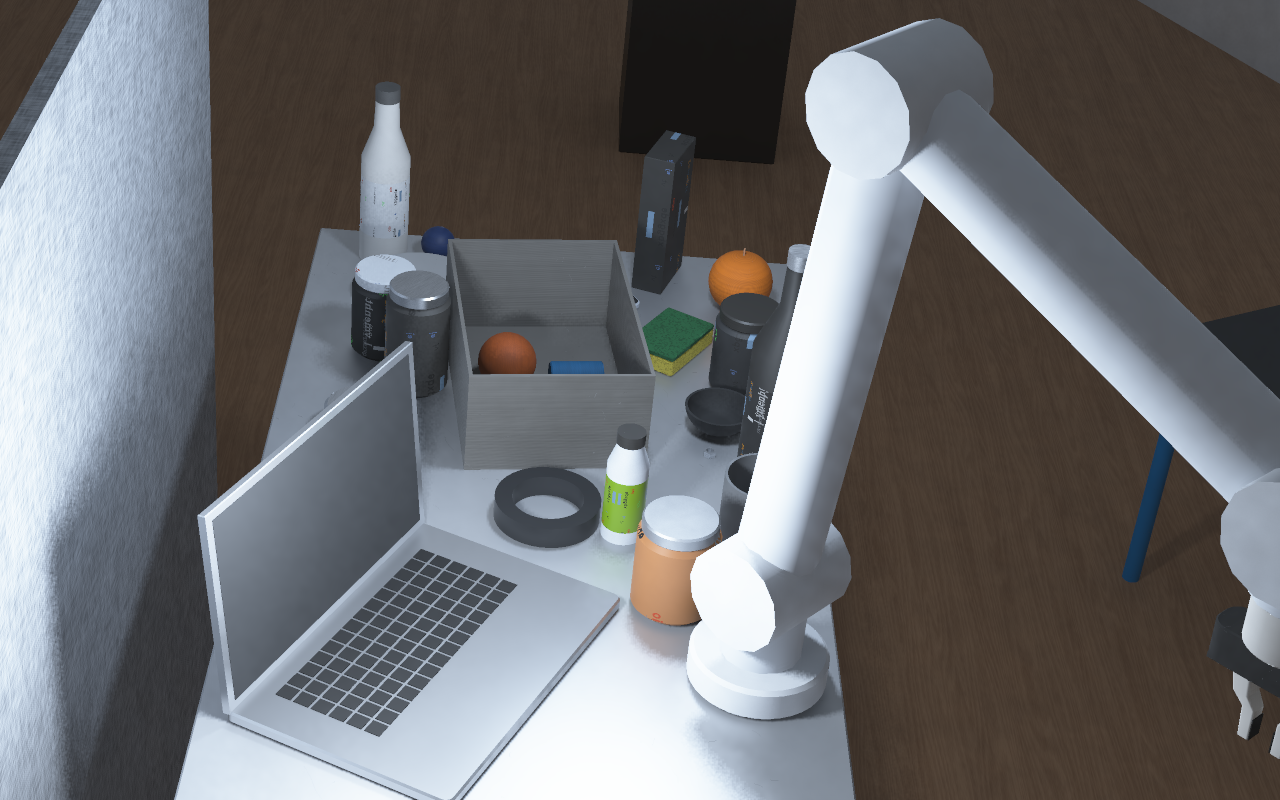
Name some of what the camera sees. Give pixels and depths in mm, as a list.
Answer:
- sponge (675, 339): 2556 mm
- jar (421, 325): 2388 mm

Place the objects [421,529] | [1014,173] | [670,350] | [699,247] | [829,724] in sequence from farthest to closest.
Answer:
[699,247] > [670,350] > [421,529] > [829,724] > [1014,173]

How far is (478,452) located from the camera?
7.632 feet

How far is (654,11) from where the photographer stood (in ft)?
14.60

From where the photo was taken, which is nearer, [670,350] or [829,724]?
[829,724]

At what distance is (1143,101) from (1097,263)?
364.0cm

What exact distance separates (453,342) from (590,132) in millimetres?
2303

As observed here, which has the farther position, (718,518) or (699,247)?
(699,247)

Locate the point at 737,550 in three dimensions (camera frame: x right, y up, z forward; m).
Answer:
(0.089, -0.137, 1.968)

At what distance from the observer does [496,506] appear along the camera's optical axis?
2249mm

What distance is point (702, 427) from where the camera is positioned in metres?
2.41

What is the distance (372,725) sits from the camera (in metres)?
1.96

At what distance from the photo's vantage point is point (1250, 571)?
1.58m

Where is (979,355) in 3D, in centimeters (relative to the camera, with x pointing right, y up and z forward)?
(63.7, 8.3, 404.2)

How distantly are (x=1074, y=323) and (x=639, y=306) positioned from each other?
3.571 feet

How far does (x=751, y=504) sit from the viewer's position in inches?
77.03

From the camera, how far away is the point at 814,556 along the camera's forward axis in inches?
77.65

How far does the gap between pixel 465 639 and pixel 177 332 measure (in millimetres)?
693
